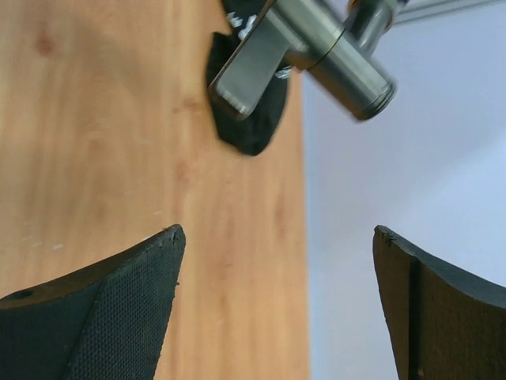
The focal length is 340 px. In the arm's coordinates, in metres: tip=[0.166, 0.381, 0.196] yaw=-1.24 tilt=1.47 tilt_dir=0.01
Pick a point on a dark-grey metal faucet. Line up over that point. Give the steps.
Dark-grey metal faucet: at (299, 35)
Going straight down, the gripper lands at: (0, 254)
Offset right in the picture: about -0.036 m, after correcting for the viewing angle (in raw pixels, the point is right of the landing spot)
Offset up in the picture: about 0.071 m
Picture right, in the arm's axes = (cos(yaw), sin(yaw)) = (cos(-1.24), sin(-1.24)) = (0.325, -0.946)
Picture up, in the arm's axes = (-sin(yaw), cos(yaw)) = (0.946, 0.325)
Move = offset right * picture right + offset up * picture up = -0.036 * (0.325, -0.946) + 0.071 * (0.946, 0.325) = (0.055, 0.057) m
Goal = tip + move = (0.166, 0.381) + (0.055, 0.057) = (0.221, 0.438) m
Distance to move = sqrt(0.055^2 + 0.057^2) = 0.079 m
Lined up before the move (within 0.02 m)? 0.079 >= 0.02, so no
